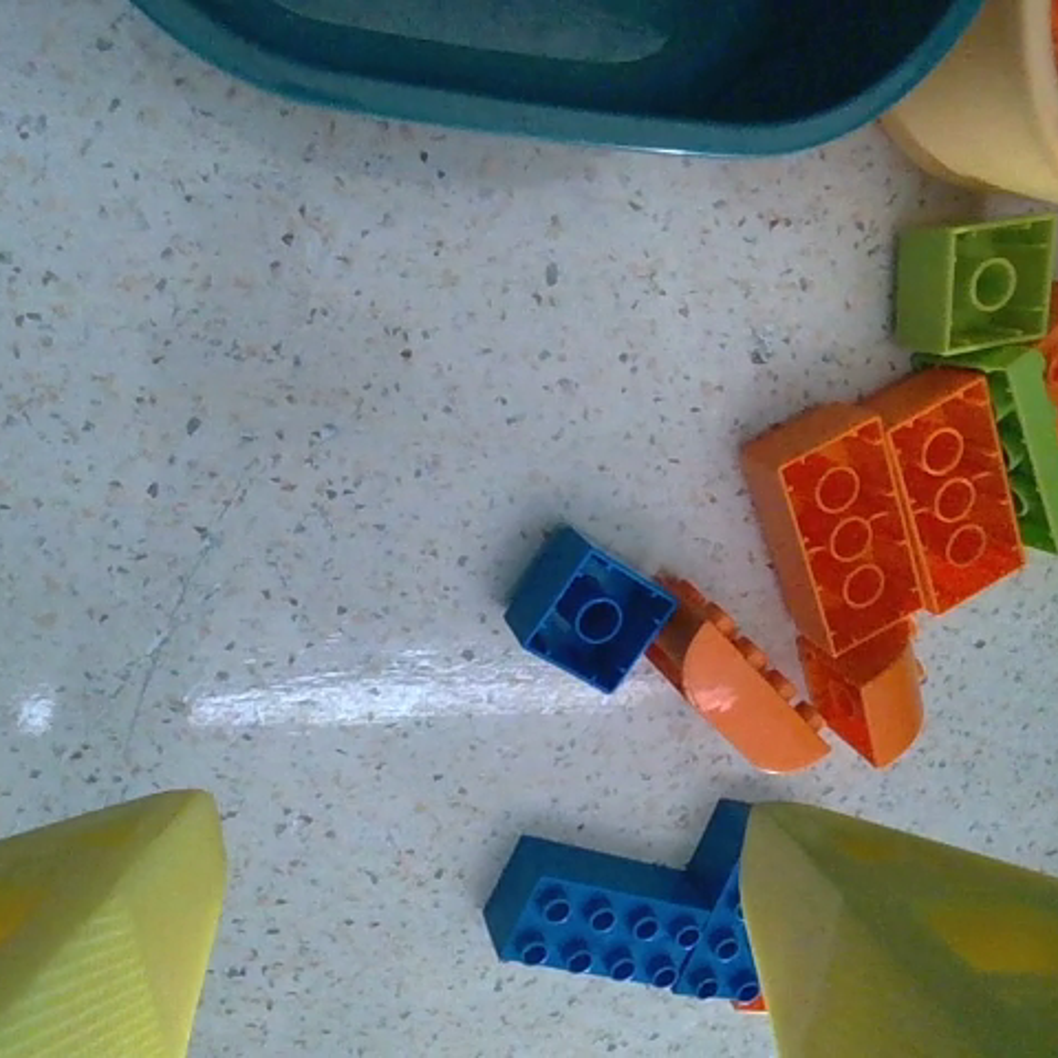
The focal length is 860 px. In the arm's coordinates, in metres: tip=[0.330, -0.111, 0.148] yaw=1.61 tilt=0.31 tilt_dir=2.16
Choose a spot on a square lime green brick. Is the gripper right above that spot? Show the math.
Square lime green brick: at (979, 283)
Going straight down, the gripper lands at: (343, 503)
Offset right in the picture: about 0.167 m
Offset up in the picture: about 0.052 m
Picture right, in the arm's axes = (cos(yaw), sin(yaw)) = (cos(1.61), sin(1.61)) = (-0.039, 0.999)
Picture up, in the arm's axes = (-sin(yaw), cos(yaw)) = (-0.999, -0.039)
Move = offset right * picture right + offset up * picture up = 0.167 * (-0.039, 0.999) + 0.052 * (-0.999, -0.039) = (-0.058, 0.165) m
Target = tip + move = (0.330, -0.111) + (-0.058, 0.165) = (0.272, 0.054) m
Distance to move = sqrt((-0.058)^2 + 0.165^2) = 0.175 m
Lined up (within 0.02 m)? 0.175 >= 0.02, so no
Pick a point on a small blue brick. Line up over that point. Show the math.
Small blue brick: at (585, 611)
Going straight down, the gripper lands at: (343, 503)
Offset right in the picture: about 0.062 m
Offset up in the picture: about -0.031 m
Picture right, in the arm's axes = (cos(yaw), sin(yaw)) = (cos(1.61), sin(1.61)) = (-0.039, 0.999)
Picture up, in the arm's axes = (-sin(yaw), cos(yaw)) = (-0.999, -0.039)
Move = offset right * picture right + offset up * picture up = 0.062 * (-0.039, 0.999) + (-0.031) * (-0.999, -0.039) = (0.029, 0.063) m
Target = tip + move = (0.330, -0.111) + (0.029, 0.063) = (0.359, -0.048) m
Distance to move = sqrt(0.029^2 + 0.063^2) = 0.069 m
Lined up before moving (within 0.02 m)? 0.069 >= 0.02, so no
